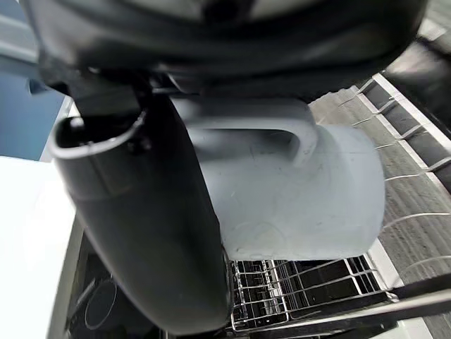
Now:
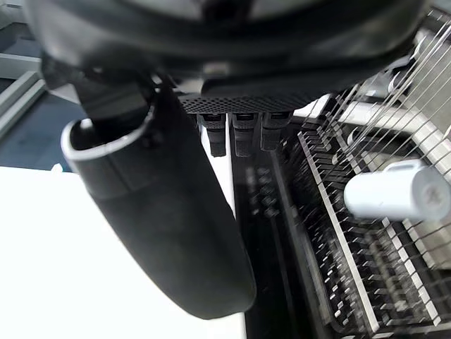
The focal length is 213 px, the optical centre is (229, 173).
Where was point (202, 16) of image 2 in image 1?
on the gripper
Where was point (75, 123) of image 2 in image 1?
on the gripper
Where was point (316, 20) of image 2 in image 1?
on the gripper
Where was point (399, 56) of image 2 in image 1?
on the gripper
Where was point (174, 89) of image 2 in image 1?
on the gripper
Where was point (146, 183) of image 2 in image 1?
on the gripper
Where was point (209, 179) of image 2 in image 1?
on the gripper
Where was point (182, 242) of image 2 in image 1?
on the gripper
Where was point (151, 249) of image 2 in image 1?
on the gripper
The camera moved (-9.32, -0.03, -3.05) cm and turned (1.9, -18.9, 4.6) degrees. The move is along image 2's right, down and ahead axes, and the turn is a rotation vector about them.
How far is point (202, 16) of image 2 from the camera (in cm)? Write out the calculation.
Match in image 1: it moves with the camera, so can't triangulate
Estimated depth ~ 4.0 cm
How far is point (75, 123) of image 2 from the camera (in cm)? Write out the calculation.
Match in image 1: it moves with the camera, so can't triangulate
Estimated depth ~ 5.5 cm
